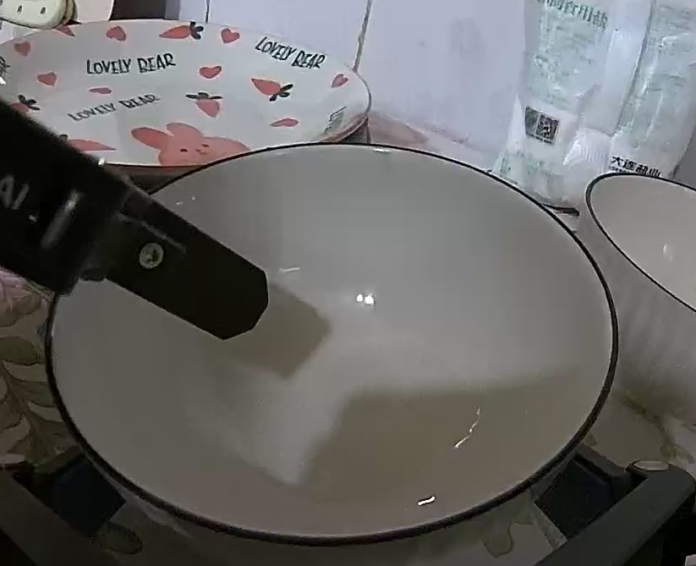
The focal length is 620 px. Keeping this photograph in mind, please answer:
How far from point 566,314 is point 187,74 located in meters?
0.28

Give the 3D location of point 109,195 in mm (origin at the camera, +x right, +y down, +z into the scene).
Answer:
(-35, -13, 88)

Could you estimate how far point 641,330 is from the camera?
18.3cm

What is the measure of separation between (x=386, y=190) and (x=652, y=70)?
0.20 m

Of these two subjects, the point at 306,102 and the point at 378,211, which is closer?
the point at 378,211

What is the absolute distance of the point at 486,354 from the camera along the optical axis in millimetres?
152

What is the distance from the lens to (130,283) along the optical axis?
0.11 m

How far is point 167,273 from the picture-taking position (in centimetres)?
11.7

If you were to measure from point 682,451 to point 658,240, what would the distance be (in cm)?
9.3

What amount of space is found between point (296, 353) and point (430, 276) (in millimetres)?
41

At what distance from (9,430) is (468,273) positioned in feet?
0.45

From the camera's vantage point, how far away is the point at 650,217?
9.72 inches

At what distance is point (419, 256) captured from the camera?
17.1 centimetres

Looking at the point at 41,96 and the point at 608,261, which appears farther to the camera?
the point at 41,96

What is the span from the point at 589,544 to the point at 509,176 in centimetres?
29.1

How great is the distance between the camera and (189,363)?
0.14m

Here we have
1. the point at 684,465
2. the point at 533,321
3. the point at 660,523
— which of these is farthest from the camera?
the point at 684,465

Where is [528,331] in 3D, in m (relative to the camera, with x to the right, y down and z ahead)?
(0.042, 0.011, 0.144)

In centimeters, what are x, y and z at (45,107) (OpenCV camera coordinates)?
(-15.3, -9.0, 28.5)

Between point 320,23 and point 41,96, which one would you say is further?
point 320,23

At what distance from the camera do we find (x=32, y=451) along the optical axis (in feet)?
0.52

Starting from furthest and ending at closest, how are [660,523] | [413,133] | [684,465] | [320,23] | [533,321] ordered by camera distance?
[320,23], [413,133], [684,465], [533,321], [660,523]

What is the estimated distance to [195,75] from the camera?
0.34 meters
